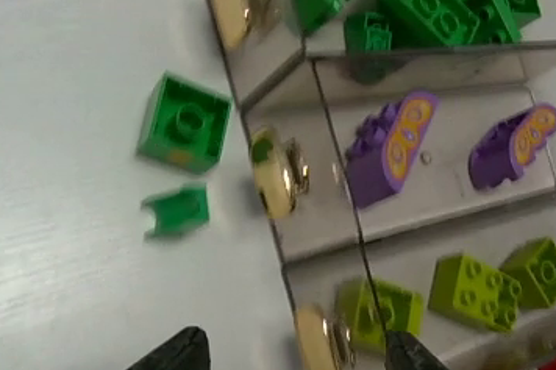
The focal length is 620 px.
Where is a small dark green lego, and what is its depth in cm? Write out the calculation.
Location: (185, 124)
Opposite edges: (172, 164), (198, 87)
Apparent size = √((198 - 172)² + (164 - 87)²) = 81 px
True size ≈ 3.6 cm
Distance from the camera = focal length · true size / apparent size = 620 · 3.6 / 81 = 27.6 cm
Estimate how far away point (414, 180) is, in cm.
35.2
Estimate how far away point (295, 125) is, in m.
0.259
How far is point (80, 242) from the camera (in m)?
0.254
